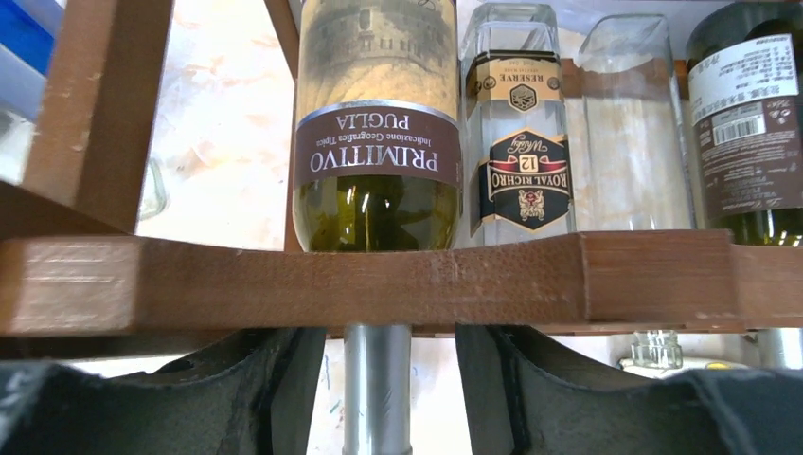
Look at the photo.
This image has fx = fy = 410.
Does 7.9 centimeters of forward motion overshoot the brown label at (x=364, y=139), in terms of where the gripper's fingertips end up? yes
With respect to the picture, does the wine bottle at (x=745, y=42) head down or up to reach the brown label at (x=364, y=139)? down
Would the fingertips overshoot the wine bottle at (x=745, y=42) if the gripper advanced 29 centimeters? yes
Would you say my fingertips are to the left of the wine bottle at (x=745, y=42)? yes
